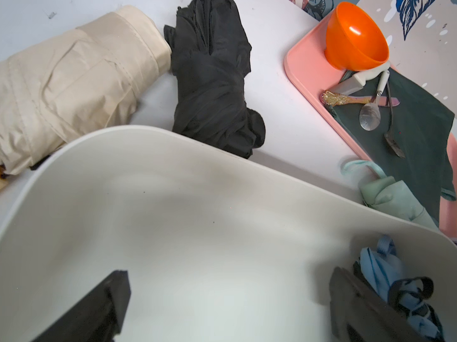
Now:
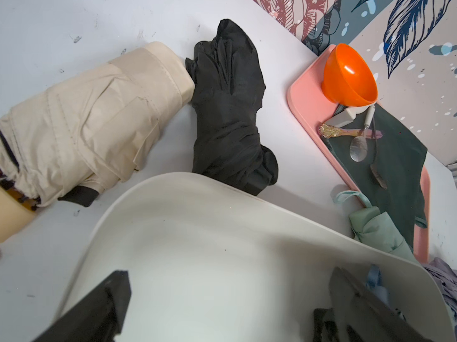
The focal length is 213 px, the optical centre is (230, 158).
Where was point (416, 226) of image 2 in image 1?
[442, 198]
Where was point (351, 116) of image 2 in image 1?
[361, 83]
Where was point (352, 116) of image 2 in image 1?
[362, 83]
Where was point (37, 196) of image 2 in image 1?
[2, 162]
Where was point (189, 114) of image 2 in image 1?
[172, 83]
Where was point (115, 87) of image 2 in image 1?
[78, 50]
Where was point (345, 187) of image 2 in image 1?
[355, 158]
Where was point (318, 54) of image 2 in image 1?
[320, 19]
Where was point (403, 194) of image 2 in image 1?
[426, 164]
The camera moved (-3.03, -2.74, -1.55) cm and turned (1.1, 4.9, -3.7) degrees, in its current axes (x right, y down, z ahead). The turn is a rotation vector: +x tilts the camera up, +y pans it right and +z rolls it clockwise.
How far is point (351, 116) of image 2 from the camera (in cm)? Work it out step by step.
Same point in image 1: (361, 83)
Lens distortion: small, but non-square pixels can throw off triangulation
Depth ≈ 40.5 cm
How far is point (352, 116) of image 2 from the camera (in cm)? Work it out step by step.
Same point in image 1: (362, 83)
Lens distortion: small, but non-square pixels can throw off triangulation
Depth ≈ 40.6 cm
